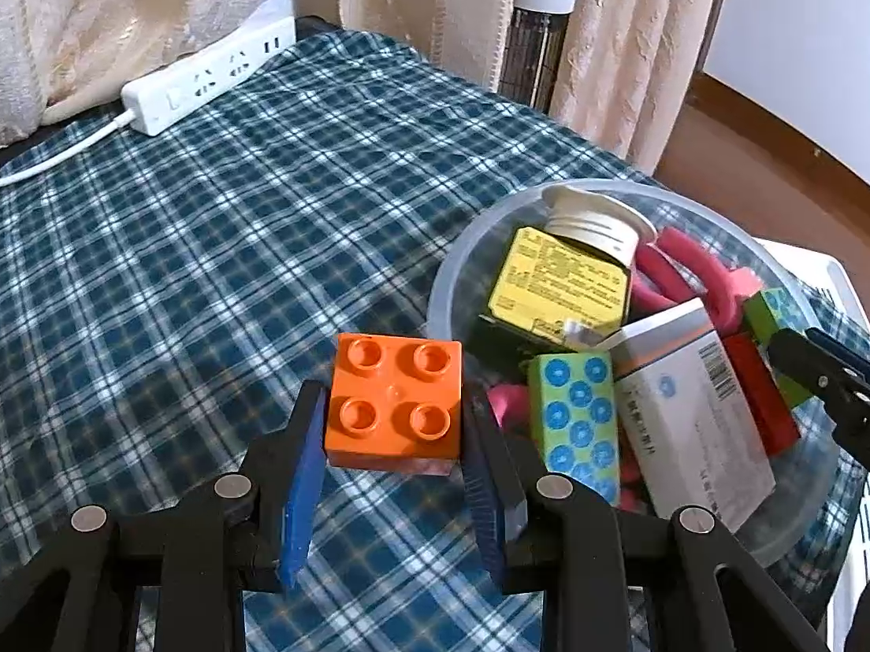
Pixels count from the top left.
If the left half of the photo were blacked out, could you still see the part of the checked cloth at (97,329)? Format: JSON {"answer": "no"}
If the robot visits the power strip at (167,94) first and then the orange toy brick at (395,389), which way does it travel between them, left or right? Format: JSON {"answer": "right"}
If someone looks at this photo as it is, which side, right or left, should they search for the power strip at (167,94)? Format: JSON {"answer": "left"}
